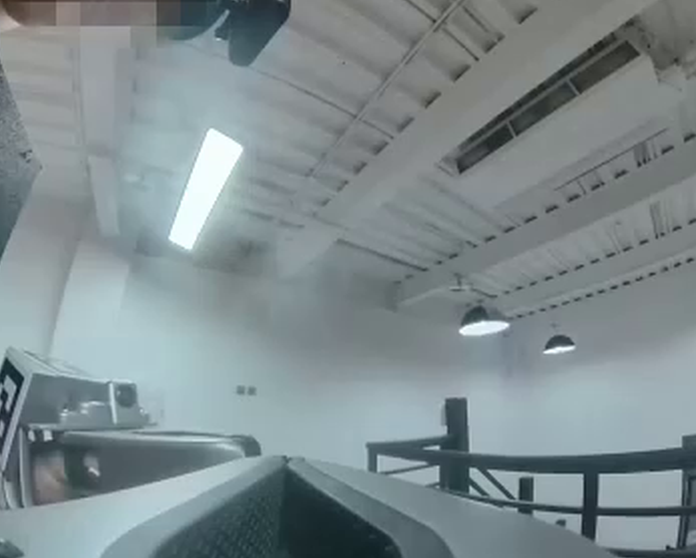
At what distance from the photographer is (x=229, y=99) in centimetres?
212.9

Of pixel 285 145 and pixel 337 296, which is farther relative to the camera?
pixel 337 296

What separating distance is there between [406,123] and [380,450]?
273.9cm

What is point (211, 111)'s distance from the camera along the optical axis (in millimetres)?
2197

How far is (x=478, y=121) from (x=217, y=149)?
176.0 centimetres

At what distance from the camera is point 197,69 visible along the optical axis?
1850 millimetres

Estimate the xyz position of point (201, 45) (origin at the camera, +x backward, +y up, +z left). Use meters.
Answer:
(-1.702, 1.668, 0.932)

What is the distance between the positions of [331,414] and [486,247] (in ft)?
10.348

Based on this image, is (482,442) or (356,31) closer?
(356,31)

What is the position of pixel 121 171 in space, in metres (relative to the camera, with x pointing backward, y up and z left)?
(-2.080, 0.969, 1.867)

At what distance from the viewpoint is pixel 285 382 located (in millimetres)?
3773

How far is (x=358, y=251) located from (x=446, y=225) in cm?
127.4

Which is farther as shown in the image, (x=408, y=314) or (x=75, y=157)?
(x=408, y=314)

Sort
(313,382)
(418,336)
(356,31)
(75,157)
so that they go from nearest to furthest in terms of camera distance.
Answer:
(356,31) < (75,157) < (313,382) < (418,336)

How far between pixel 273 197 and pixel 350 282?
2.108m

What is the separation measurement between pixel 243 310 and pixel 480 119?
10.738 feet

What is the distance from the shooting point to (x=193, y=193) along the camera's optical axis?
1992 millimetres

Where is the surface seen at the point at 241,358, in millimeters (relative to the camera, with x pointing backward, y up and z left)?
(-3555, -995, 1317)

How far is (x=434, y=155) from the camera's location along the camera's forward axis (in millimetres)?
2321

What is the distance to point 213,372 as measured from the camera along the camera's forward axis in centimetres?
329.1

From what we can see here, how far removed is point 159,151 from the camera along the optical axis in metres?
2.470

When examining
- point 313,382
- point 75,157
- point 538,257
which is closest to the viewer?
point 75,157

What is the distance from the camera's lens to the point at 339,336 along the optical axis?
4.499 meters
